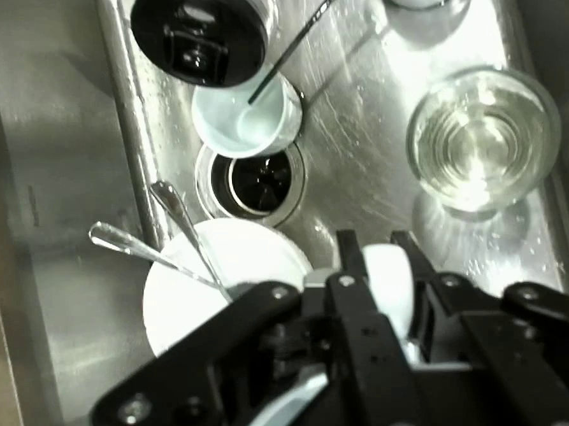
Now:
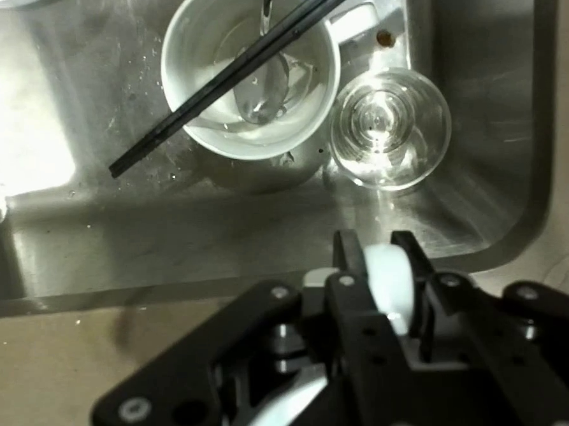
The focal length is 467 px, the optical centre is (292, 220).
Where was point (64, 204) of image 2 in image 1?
out of view
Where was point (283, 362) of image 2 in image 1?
moved
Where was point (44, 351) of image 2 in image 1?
out of view
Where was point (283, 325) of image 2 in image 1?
on the gripper
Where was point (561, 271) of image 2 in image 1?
out of view
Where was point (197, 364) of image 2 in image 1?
on the gripper
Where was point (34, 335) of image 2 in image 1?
out of view
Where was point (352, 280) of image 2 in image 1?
on the gripper
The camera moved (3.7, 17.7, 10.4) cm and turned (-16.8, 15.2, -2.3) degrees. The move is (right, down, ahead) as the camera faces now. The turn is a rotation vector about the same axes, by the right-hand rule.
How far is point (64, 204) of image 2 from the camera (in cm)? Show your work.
Same point in image 1: out of view, so can't triangulate
Depth by eye: about 39.5 cm
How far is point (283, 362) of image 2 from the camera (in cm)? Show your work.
Same point in image 1: it moved, so can't triangulate
Depth by eye: about 12.1 cm
